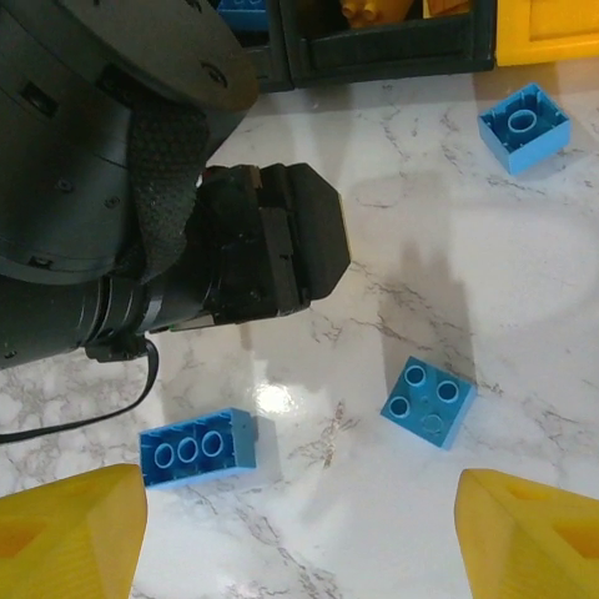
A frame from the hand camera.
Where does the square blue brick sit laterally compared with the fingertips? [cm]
6 centimetres right.
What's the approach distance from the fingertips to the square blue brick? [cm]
11 centimetres.
